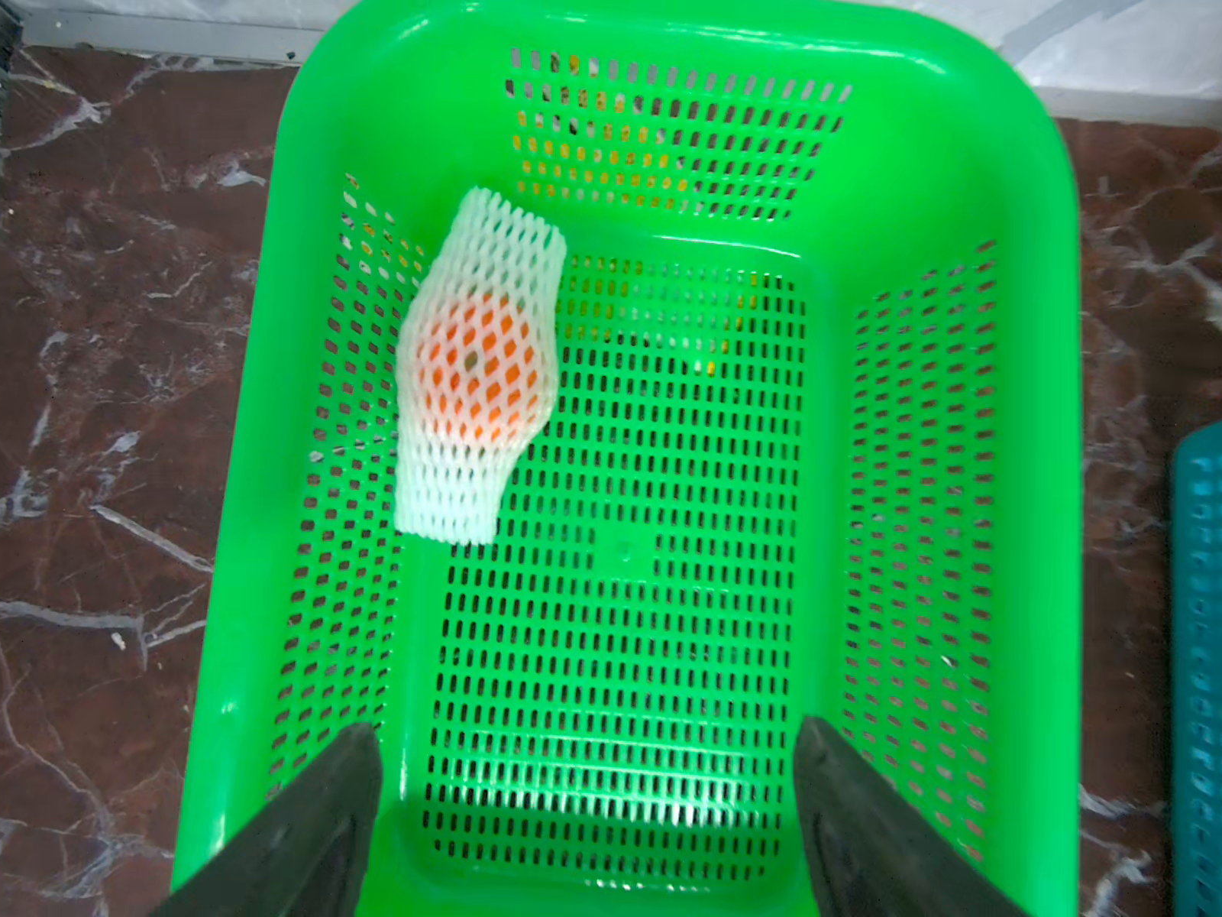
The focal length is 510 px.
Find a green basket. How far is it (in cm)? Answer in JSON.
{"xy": [789, 536], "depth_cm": 25.1}
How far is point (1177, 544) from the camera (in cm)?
25.9
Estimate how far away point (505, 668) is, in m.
0.243
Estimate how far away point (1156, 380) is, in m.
0.276
